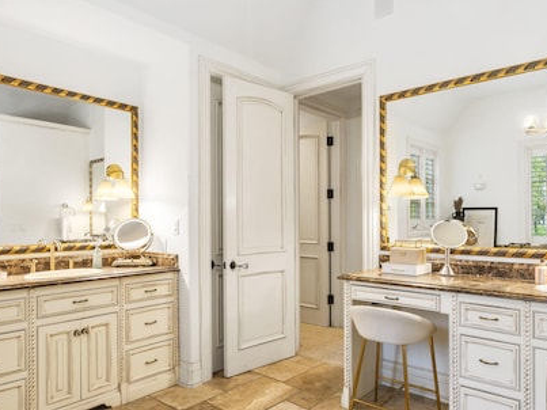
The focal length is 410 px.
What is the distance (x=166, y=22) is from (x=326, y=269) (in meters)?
3.10

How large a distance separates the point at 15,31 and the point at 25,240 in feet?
4.83

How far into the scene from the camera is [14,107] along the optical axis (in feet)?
9.89

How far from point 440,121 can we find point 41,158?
115 inches

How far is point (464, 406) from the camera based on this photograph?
7.29ft

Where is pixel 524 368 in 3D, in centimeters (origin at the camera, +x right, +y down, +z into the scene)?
(128, 83, 203)

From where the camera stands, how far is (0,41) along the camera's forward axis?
2.94 m

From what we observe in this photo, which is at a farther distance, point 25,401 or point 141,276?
point 141,276

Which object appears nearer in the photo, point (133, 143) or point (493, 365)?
point (493, 365)

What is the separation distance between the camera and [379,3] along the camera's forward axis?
3.24 meters

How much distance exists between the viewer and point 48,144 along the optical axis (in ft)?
10.4

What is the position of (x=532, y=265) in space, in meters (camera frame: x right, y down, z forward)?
(1.59, 0.37, 2.47)

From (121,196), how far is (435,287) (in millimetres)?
2509

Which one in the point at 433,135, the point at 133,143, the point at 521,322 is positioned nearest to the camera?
the point at 521,322

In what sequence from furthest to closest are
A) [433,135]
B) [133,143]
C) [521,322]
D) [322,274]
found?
[322,274] → [133,143] → [433,135] → [521,322]

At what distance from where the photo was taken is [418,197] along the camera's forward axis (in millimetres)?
2974

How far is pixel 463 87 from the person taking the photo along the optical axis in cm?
280

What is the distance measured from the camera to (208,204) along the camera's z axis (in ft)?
10.9

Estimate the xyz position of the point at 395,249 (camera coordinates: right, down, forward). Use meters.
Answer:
(0.85, 0.31, 2.85)

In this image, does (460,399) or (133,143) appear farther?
(133,143)

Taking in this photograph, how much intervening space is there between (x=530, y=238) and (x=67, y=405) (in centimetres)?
309

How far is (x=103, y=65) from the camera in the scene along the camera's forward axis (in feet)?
11.5

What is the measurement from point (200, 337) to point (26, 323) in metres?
1.23
